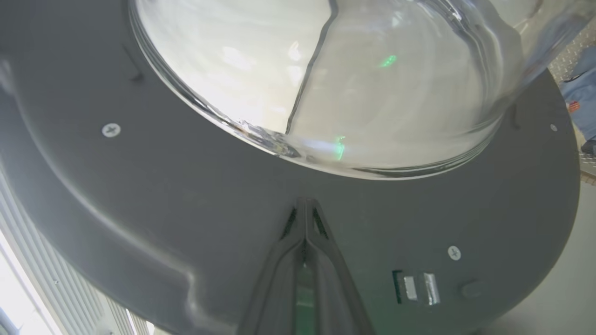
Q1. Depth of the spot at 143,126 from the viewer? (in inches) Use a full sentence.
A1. Looking through the camera, the spot at 143,126 is about 4.0in away.

